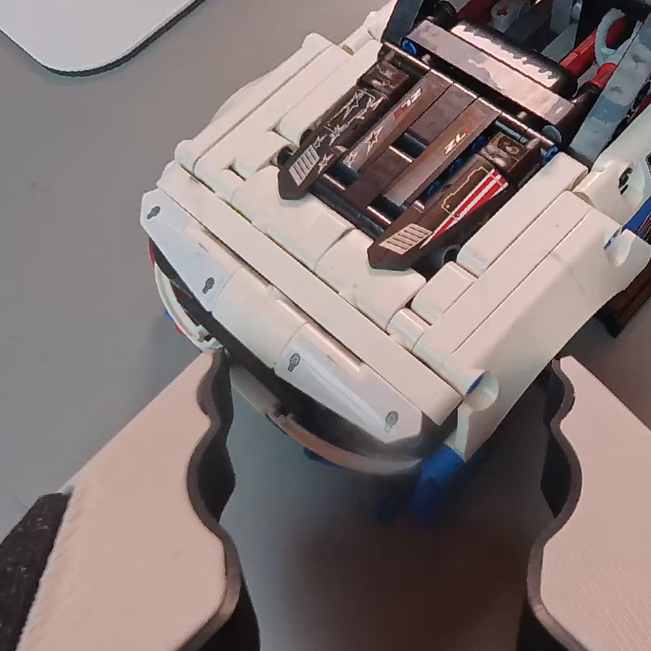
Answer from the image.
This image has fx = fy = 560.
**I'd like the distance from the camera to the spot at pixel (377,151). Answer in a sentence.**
By my estimate, the spot at pixel (377,151) is 144 millimetres from the camera.

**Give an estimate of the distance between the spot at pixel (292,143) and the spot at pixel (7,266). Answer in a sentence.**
Going straight from the spot at pixel (292,143) to the spot at pixel (7,266) covers 129 millimetres.

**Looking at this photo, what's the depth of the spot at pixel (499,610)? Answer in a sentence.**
Relative to the camera, the spot at pixel (499,610) sits at a depth of 132 millimetres.

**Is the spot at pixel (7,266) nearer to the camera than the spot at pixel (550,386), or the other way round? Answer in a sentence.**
In this photo, of the spot at pixel (550,386) and the spot at pixel (7,266), the one closer to the camera is the spot at pixel (550,386).

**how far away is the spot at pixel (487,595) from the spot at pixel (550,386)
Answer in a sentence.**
The estimated distance from the spot at pixel (487,595) to the spot at pixel (550,386) is 59 millimetres.

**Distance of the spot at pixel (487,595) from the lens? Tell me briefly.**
The spot at pixel (487,595) sits 135 millimetres from the camera.

